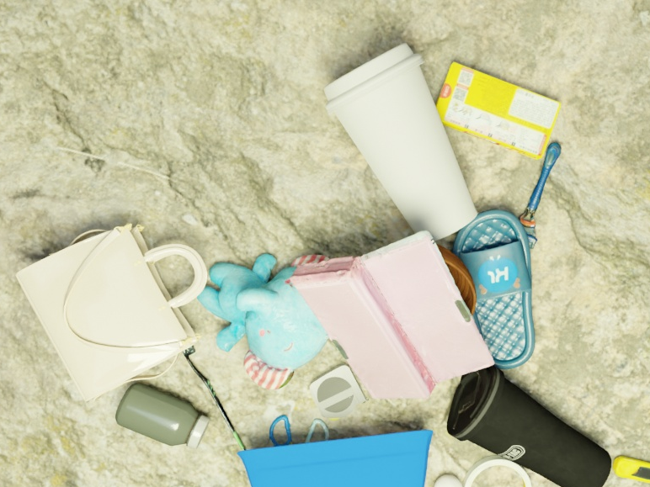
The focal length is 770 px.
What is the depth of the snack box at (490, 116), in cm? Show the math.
Opposite edges: (440, 89), (551, 132)
True size across the line of sight ≈ 15.3 cm
Size in the image = √((551 - 440)² + (132 - 89)²) = 119 px
Distance = focal length × true size / size in the image = 770 × 15.3 / 119 = 99.0 cm
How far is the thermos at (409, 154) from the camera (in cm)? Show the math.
Opposite edges: (363, 64), (454, 232)
True size across the line of sight ≈ 23.5 cm
Size in the image = √((454 - 363)² + (232 - 64)²) = 191 px
Distance = focal length × true size / size in the image = 770 × 23.5 / 191 = 94.7 cm
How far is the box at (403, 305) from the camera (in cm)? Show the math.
Opposite edges: (349, 256), (421, 399)
True size across the line of sight ≈ 19.2 cm
Size in the image = √((421 - 349)² + (399 - 256)²) = 160 px
Distance = focal length × true size / size in the image = 770 × 19.2 / 160 = 92.4 cm
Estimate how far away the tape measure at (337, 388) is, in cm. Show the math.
Opposite edges: (316, 406), (358, 383)
True size across the line of sight ≈ 6.4 cm
Size in the image = √((358 - 316)² + (406 - 383)²) = 48 px
Distance = focal length × true size / size in the image = 770 × 6.4 / 48 = 102.7 cm
